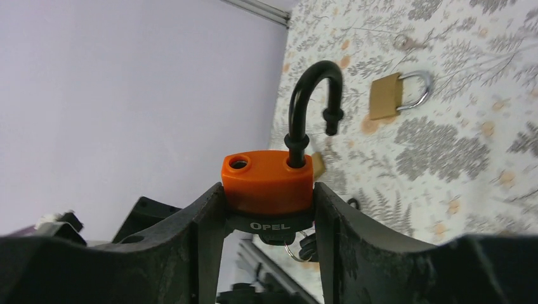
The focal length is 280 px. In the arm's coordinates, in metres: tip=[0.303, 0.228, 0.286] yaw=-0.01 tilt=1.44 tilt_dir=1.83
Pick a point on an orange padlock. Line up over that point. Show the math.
Orange padlock: pixel (268, 180)
Going straight down, the gripper lands at: (527, 222)
Error right in the image: about 0.024 m, after correcting for the viewing angle (in raw pixels, the point is left of the landing spot)
Error up in the image: about -0.004 m
Image right, in the arm's axes = (cos(yaw), sin(yaw)) = (cos(-0.01), sin(-0.01)) = (1.000, -0.010)
Image up, in the arm's axes = (-sin(yaw), cos(yaw)) = (0.010, 1.000)
Move = error right * image right + error up * image up = 0.024 * (1.000, -0.010) + (-0.004) * (0.010, 1.000) = (0.024, -0.004) m
Goal = tip + move = (0.303, 0.228) + (0.024, -0.004) = (0.327, 0.224) m
Distance to move = sqrt(0.024^2 + (-0.004)^2) = 0.024 m
Lined up to begin with (within 0.02 m)? 0.024 >= 0.02, so no
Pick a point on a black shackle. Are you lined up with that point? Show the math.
Black shackle: pixel (298, 107)
Going straight down, the gripper lands at: (527, 222)
Error right in the image: about 0.055 m, after correcting for the viewing angle (in raw pixels, the point is left of the landing spot)
Error up in the image: about 0.016 m
Image right, in the arm's axes = (cos(yaw), sin(yaw)) = (cos(-0.01), sin(-0.01)) = (1.000, -0.010)
Image up, in the arm's axes = (-sin(yaw), cos(yaw)) = (0.010, 1.000)
Move = error right * image right + error up * image up = 0.055 * (1.000, -0.010) + 0.016 * (0.010, 1.000) = (0.055, 0.015) m
Goal = tip + move = (0.303, 0.228) + (0.055, 0.015) = (0.358, 0.243) m
Distance to move = sqrt(0.055^2 + 0.015^2) = 0.057 m
Lined up (within 0.02 m)? 0.057 >= 0.02, so no
